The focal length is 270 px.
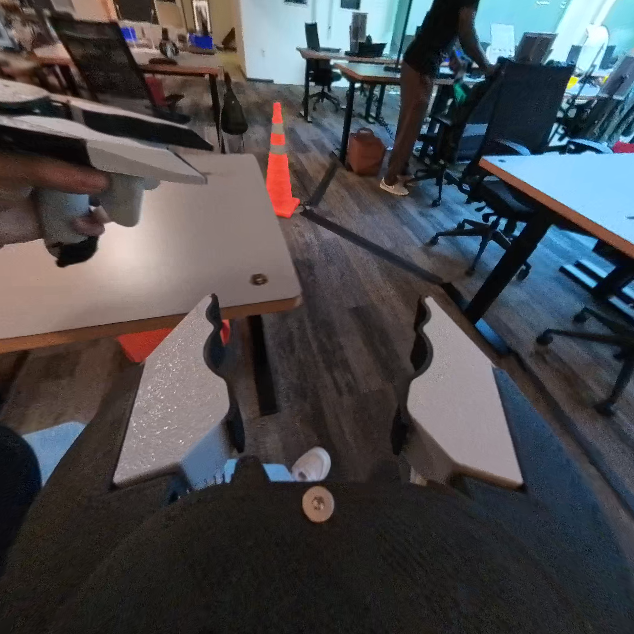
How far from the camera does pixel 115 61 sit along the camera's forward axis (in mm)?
1712

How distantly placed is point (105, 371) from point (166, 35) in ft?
8.30

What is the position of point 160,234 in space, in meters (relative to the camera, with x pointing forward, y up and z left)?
(0.607, 0.186, 0.351)

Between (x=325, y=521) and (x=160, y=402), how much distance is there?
0.171 ft

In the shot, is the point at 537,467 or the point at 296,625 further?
the point at 537,467

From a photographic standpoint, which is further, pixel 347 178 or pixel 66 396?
pixel 347 178

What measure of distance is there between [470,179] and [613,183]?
0.86 m

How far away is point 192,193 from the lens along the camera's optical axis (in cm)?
74.8

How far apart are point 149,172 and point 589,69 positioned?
501.9cm

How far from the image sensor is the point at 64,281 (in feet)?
1.61

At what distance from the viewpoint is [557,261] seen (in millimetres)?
2035

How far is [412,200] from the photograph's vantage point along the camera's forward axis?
2.56 m

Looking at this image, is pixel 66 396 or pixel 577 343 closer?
pixel 66 396

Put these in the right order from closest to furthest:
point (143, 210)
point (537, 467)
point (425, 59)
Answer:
point (537, 467), point (143, 210), point (425, 59)

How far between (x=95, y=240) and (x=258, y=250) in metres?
0.37

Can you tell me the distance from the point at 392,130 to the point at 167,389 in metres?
5.07

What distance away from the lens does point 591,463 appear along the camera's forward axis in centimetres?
108.5

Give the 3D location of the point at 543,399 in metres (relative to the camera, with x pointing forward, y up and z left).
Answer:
(1.254, -0.383, -1.050)

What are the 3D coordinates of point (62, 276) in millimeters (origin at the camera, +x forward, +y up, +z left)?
(497, 75, 468)

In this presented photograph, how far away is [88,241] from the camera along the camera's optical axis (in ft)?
0.79

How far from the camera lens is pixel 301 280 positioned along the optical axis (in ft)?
5.52

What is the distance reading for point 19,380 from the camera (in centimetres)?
113.1

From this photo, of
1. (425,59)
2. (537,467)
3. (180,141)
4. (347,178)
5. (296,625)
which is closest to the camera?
(296,625)
